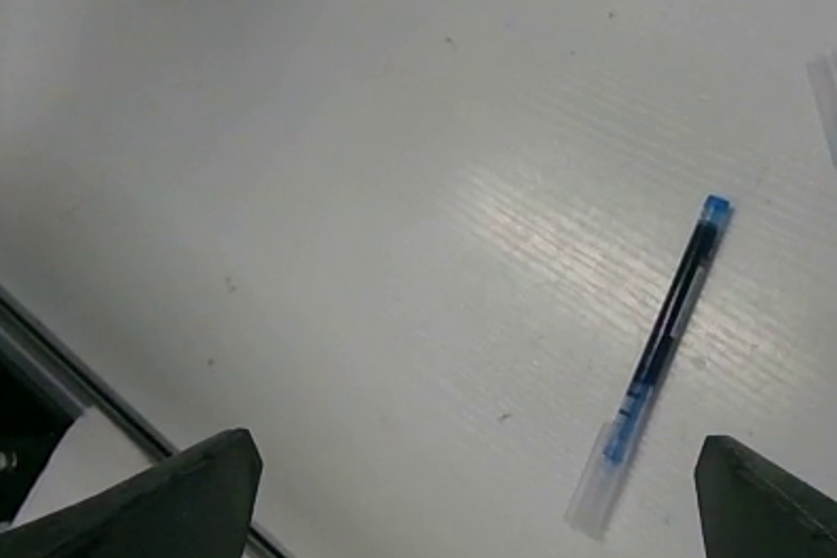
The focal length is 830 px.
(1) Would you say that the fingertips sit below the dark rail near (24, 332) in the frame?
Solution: yes
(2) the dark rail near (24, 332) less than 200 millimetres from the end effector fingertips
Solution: no
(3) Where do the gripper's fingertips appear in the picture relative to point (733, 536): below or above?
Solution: above
